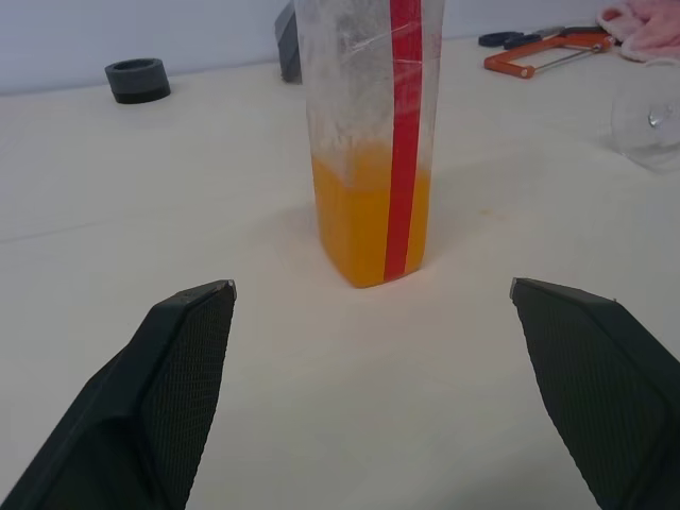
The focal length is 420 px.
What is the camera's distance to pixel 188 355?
0.073 metres

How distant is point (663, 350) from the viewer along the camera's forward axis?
0.065 metres

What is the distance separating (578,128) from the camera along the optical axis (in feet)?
1.167

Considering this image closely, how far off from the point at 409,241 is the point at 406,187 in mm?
30

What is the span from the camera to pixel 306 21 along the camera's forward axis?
6.37 inches

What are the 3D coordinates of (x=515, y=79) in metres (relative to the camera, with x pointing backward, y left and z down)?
(-0.496, -0.207, -0.211)

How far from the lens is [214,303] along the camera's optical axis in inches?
3.49

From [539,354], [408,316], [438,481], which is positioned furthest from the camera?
[408,316]

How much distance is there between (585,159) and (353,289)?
21.6 centimetres

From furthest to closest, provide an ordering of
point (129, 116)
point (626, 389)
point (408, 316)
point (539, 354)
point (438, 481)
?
point (129, 116)
point (408, 316)
point (438, 481)
point (539, 354)
point (626, 389)

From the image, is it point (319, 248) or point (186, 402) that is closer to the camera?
point (186, 402)

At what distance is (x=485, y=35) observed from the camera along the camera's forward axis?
64.0 centimetres

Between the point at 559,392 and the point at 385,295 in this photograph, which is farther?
the point at 385,295

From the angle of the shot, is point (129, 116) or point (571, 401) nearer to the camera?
point (571, 401)

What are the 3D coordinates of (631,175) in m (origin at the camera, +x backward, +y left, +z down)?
(-0.284, -0.197, -0.056)

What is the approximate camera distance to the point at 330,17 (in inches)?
5.66

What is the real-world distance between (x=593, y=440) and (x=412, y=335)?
0.373 feet

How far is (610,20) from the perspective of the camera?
63.7cm

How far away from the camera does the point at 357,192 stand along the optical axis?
0.177 metres

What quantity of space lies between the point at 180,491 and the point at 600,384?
73 millimetres

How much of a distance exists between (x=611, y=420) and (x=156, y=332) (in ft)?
0.251

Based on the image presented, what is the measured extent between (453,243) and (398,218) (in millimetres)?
59

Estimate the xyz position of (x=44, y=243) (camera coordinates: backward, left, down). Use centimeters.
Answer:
(-26.5, 18.8, -0.9)
